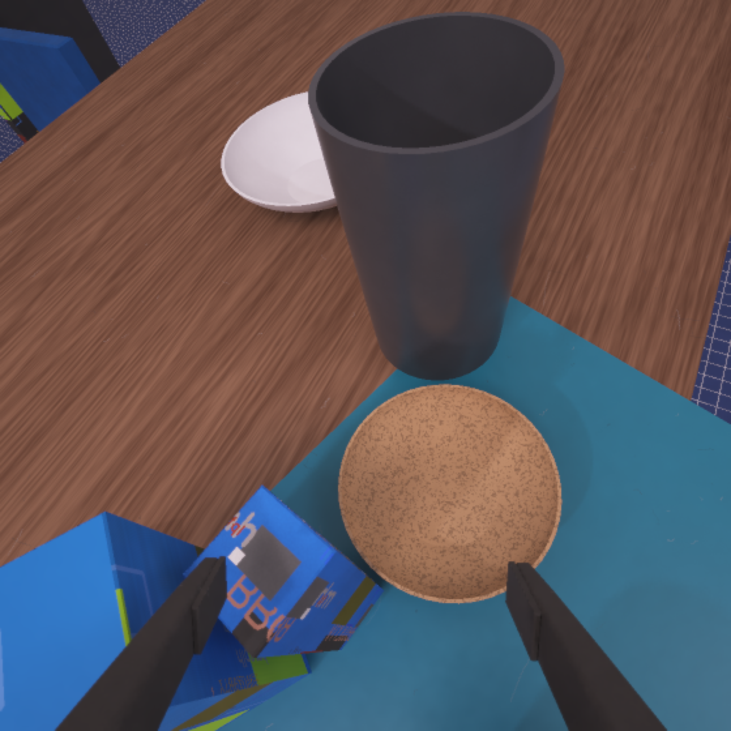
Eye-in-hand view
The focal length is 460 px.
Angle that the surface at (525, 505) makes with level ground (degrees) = 34
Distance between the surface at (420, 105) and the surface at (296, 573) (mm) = 258
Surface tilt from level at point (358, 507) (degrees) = 45
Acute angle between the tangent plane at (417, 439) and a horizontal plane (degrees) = 28
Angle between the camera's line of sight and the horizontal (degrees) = 58
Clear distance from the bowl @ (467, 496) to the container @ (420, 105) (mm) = 20
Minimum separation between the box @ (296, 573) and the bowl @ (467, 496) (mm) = 4
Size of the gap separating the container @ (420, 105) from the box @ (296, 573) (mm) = 130
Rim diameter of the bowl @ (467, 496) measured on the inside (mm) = 128
